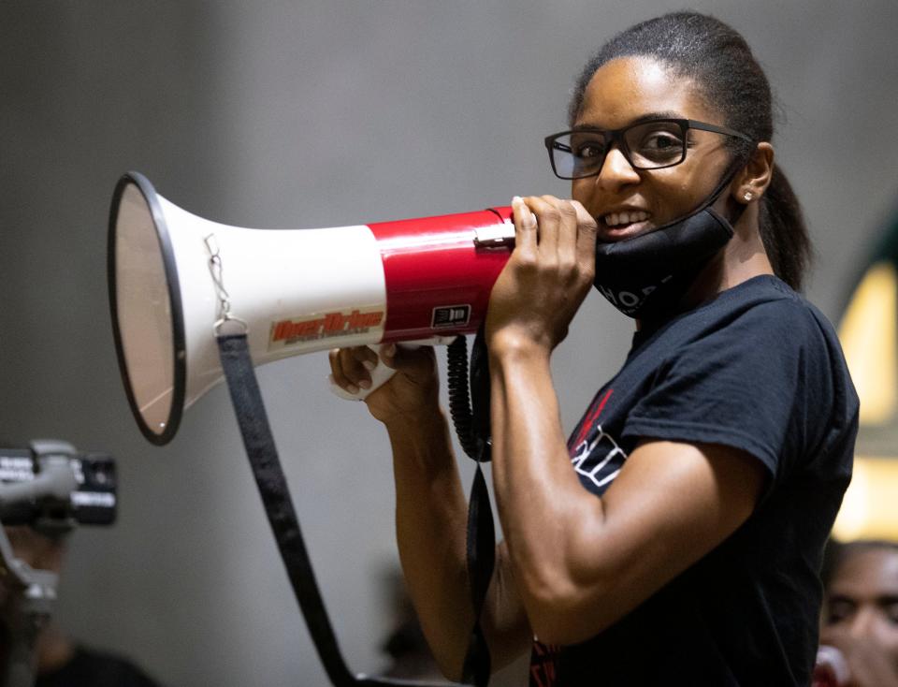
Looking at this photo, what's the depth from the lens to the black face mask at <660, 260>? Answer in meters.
1.450 m
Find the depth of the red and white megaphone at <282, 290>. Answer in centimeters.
142.0 cm
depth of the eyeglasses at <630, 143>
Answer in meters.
1.470 m
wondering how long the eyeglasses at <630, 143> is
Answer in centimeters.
15.3 cm
